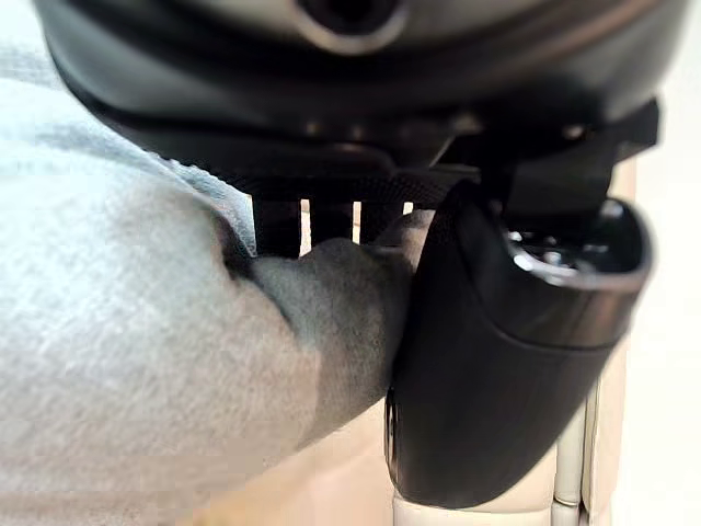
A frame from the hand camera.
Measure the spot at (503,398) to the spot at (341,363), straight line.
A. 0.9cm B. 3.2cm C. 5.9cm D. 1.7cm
B.
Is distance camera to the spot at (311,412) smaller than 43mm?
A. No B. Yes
A.
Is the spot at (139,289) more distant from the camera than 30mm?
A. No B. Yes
B.
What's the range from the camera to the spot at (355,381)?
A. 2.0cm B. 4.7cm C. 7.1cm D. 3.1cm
C.
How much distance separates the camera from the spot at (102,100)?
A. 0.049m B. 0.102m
A.
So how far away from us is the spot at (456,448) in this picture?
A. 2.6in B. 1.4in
A.
